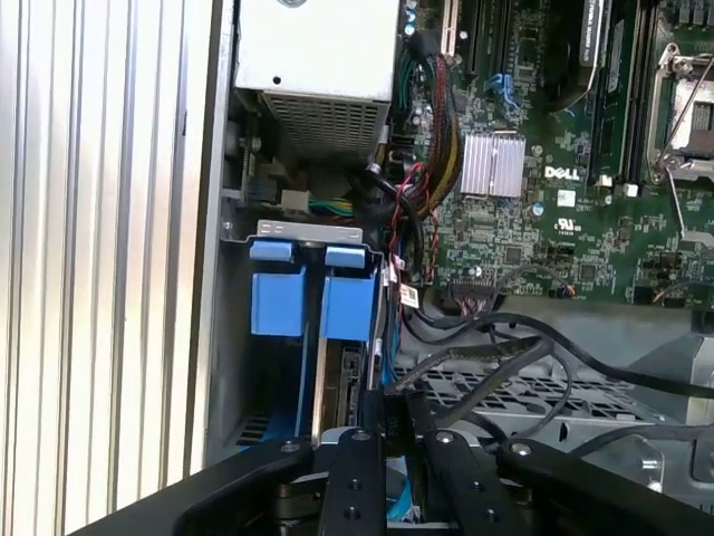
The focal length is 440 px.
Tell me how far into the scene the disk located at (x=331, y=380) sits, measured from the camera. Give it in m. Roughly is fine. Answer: The depth is 0.20 m.
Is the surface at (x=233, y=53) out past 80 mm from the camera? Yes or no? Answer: yes
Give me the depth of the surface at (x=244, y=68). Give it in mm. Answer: Estimated at 173 mm.
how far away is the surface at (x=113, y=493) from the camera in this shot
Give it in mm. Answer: It's 343 mm away.
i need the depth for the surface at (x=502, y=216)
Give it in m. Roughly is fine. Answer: About 0.32 m from the camera.
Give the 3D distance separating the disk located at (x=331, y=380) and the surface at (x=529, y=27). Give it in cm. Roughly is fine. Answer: That's roughly 29 cm.
